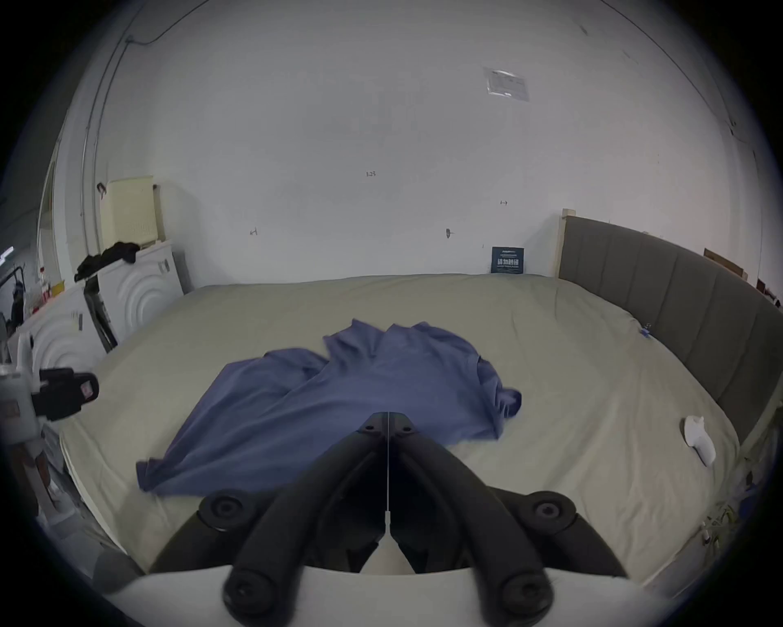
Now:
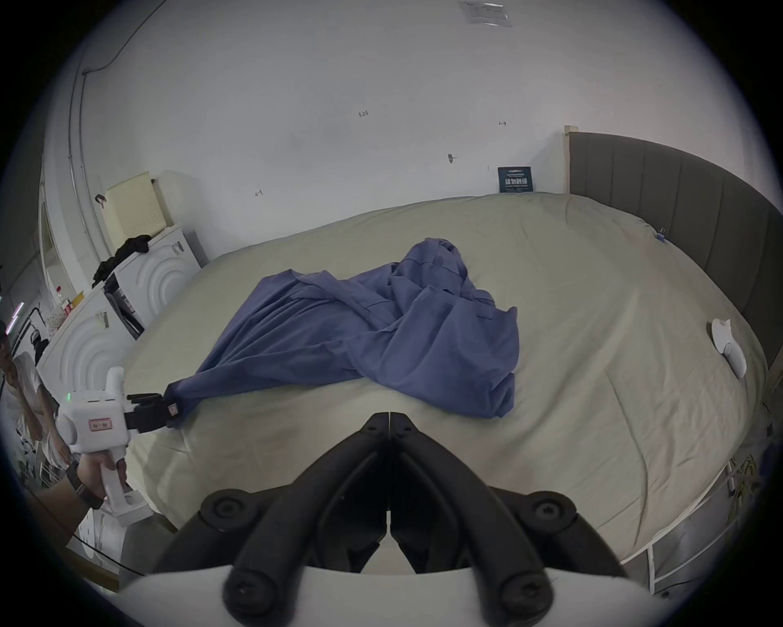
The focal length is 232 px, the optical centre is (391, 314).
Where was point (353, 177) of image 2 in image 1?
[350, 238]
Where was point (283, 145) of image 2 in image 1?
[287, 190]
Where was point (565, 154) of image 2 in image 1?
[559, 238]
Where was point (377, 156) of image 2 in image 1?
[377, 220]
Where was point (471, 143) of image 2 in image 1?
[470, 220]
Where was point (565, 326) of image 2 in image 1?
[545, 444]
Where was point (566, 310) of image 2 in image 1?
[549, 426]
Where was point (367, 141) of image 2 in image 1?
[370, 204]
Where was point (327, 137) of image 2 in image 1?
[332, 191]
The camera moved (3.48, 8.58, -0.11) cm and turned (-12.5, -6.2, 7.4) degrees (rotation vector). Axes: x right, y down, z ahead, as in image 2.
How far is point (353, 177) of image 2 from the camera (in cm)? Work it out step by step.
In image 1: (350, 238)
Lens distortion: too large to triangulate
Depth by eye: about 95.4 cm
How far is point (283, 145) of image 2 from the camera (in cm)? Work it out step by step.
In image 1: (287, 190)
Lens distortion: too large to triangulate
Depth by eye: about 84.7 cm
